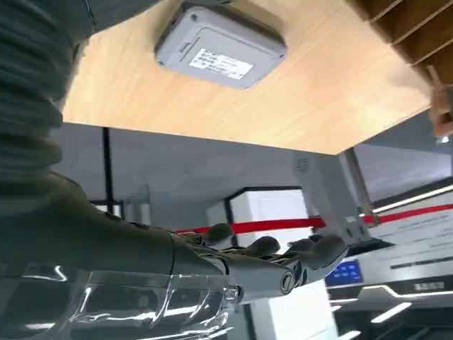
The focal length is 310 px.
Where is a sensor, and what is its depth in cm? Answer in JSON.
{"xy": [220, 46], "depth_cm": 29.3}
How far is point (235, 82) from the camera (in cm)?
35.3
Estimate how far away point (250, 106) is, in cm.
46.7
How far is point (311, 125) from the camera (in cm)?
59.4
